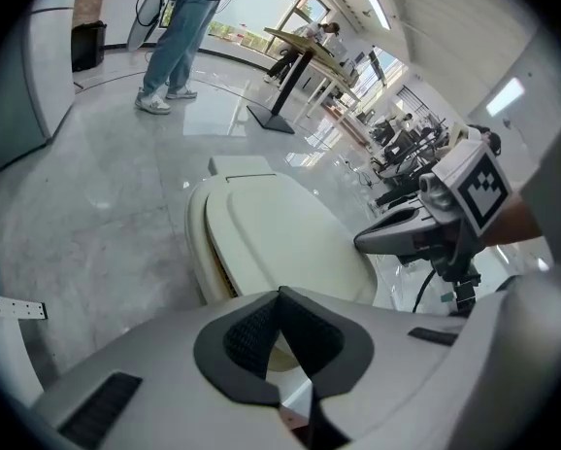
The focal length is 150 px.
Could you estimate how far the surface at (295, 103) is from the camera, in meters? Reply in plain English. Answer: Somewhere near 1.993 m.
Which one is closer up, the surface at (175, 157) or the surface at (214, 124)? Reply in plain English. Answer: The surface at (175, 157), by the look of it.
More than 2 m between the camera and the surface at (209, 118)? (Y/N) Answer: N.
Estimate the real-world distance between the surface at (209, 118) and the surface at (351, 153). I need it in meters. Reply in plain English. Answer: roughly 2.190 m
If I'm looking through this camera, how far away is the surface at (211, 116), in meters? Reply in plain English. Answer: Approximately 0.831 m.
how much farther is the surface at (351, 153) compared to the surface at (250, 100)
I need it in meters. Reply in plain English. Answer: Just about 0.903 m.
